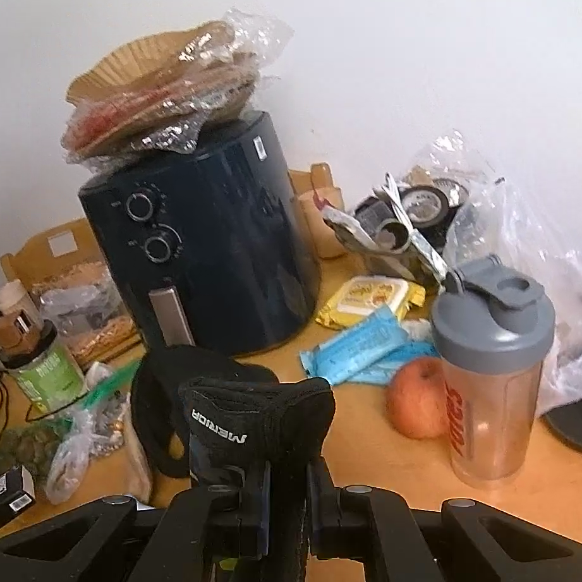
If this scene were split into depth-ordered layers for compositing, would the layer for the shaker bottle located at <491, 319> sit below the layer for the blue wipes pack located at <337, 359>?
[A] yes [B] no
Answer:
B
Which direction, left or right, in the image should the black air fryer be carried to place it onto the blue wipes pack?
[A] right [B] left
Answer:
A
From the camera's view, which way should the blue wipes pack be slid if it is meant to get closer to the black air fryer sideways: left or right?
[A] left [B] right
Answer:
A
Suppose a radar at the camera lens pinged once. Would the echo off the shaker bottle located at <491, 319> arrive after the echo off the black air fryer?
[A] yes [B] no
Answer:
B
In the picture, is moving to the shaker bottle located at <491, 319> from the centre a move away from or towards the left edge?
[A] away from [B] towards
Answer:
A
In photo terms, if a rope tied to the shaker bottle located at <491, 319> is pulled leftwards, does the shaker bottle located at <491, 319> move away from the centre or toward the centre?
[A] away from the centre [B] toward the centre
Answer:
B
